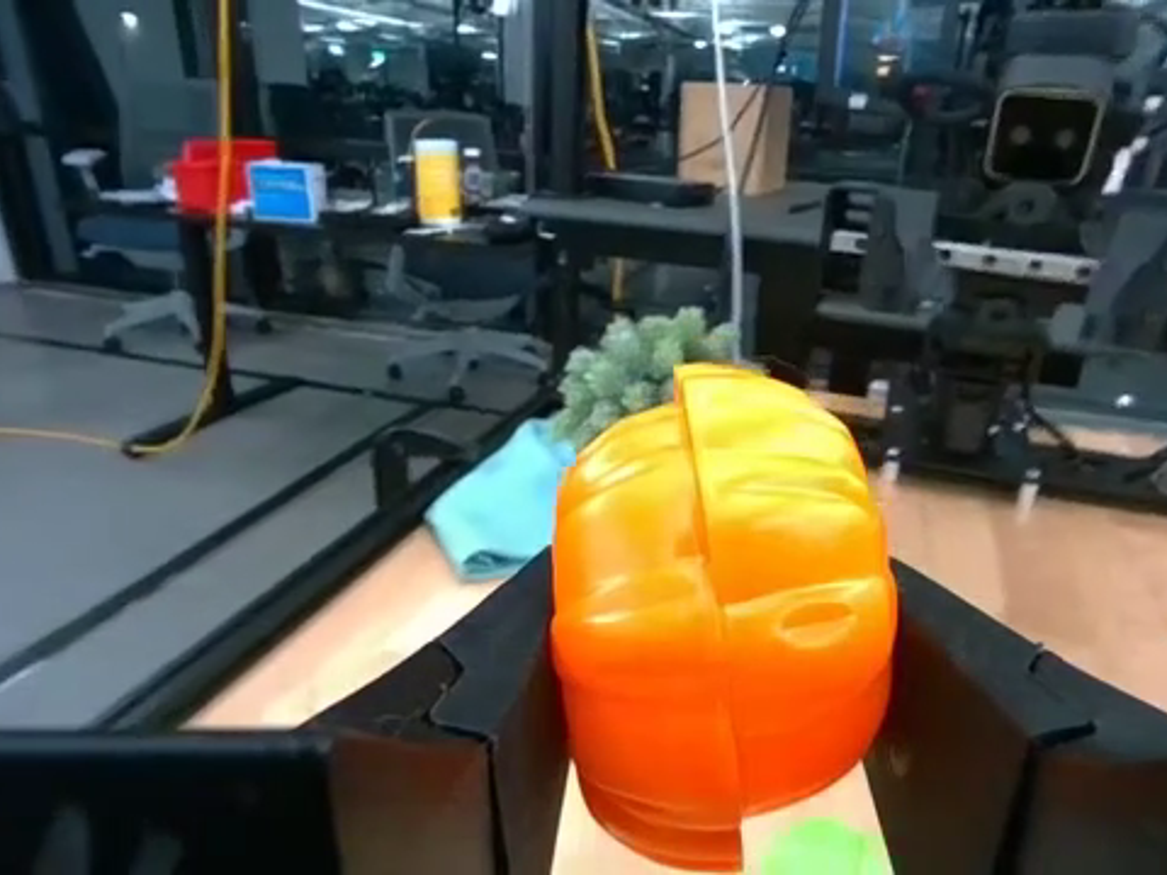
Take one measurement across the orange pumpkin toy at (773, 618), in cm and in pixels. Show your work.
Physical span ~ 3.5 cm
Edges: (550, 618), (895, 618)
Span in pixels = 895 - 550 = 345 px
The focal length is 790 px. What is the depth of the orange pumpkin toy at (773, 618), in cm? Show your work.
Depth = focal length * physical span / span in pixels = 790 * 3.5 / 345 = 8.0 cm
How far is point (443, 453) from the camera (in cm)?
60.5
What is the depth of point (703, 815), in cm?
8.1
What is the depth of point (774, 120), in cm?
119.1
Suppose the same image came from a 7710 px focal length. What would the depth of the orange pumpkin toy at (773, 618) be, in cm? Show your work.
Depth = focal length * physical span / span in pixels = 7710 * 3.5 / 345 = 78.2 cm
